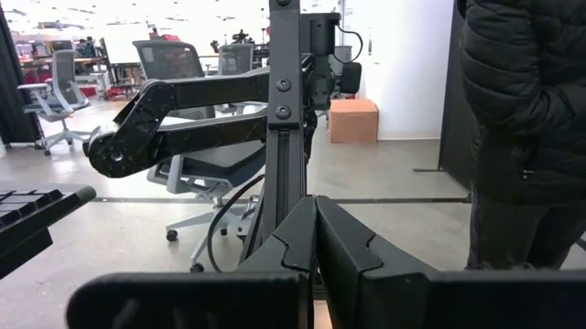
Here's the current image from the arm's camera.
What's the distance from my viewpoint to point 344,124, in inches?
126.1 in.
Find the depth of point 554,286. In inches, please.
1.3 in.
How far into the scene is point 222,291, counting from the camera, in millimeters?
34 mm.
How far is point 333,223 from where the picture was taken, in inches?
3.2 in.
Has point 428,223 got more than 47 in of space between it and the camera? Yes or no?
Yes.
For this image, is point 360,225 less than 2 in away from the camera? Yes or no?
No.
